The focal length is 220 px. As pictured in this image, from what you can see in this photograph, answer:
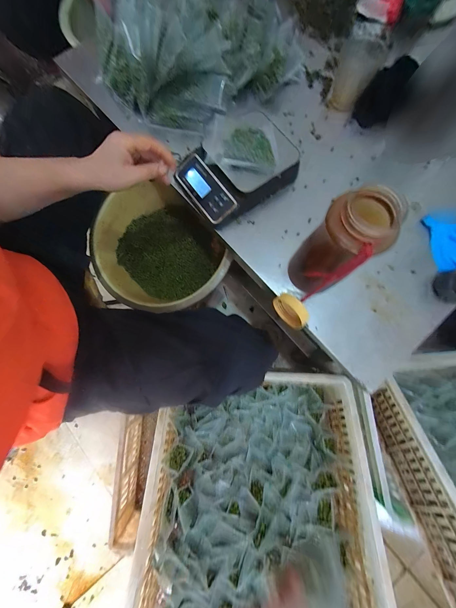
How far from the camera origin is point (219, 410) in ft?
1.767

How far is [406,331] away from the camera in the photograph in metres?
0.417

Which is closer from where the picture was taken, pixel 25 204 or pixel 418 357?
pixel 25 204

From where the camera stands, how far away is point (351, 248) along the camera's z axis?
0.268m

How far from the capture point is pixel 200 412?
0.537 meters

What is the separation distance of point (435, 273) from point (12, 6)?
4.186 feet

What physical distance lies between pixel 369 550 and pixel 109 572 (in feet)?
2.637

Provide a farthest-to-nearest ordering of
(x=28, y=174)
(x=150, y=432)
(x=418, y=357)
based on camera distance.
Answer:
(x=150, y=432), (x=418, y=357), (x=28, y=174)

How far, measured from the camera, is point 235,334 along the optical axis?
0.363 metres

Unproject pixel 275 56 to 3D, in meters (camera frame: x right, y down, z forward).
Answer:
(0.093, -0.488, 0.442)

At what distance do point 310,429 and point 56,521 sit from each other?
34.63 inches

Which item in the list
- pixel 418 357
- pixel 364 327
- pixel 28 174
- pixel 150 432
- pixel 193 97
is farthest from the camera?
pixel 150 432

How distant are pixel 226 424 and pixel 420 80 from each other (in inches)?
35.64

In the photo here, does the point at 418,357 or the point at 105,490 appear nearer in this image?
the point at 418,357

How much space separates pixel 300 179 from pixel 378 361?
385mm

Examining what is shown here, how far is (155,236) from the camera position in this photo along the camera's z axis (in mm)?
630

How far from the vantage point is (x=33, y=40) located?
646mm

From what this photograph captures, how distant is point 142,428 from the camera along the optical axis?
2.159ft

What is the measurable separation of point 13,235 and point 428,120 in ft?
3.528

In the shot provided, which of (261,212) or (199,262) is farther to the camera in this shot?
(199,262)

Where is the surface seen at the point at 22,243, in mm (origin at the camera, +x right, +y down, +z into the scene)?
(-393, -115, 428)

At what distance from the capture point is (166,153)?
0.367 meters

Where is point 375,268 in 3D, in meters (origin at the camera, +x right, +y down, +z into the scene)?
(0.283, -0.069, 0.429)
